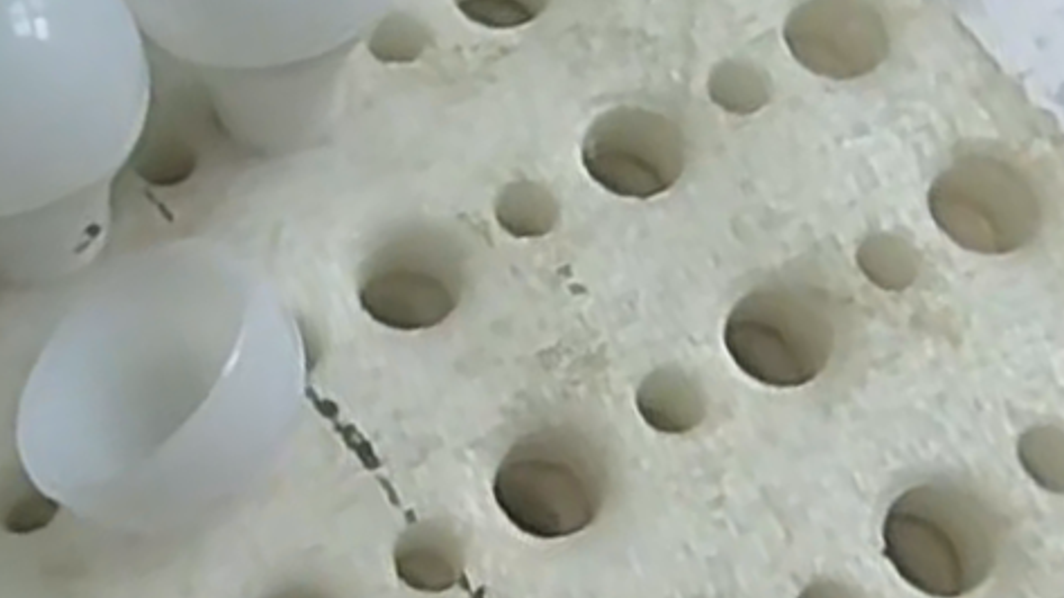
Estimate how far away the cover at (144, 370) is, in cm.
37.8
